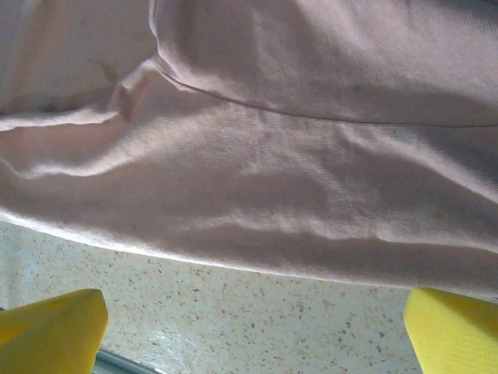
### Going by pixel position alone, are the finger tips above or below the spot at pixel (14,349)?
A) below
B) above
B)

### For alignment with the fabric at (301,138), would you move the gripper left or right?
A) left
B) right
B)

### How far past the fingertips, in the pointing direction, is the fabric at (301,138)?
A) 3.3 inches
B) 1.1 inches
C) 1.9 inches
A)

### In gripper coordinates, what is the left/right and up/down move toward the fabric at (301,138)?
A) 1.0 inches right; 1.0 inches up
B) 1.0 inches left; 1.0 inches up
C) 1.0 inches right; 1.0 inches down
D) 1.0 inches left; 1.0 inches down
A)

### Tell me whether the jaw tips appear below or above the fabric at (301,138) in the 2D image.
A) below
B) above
A)

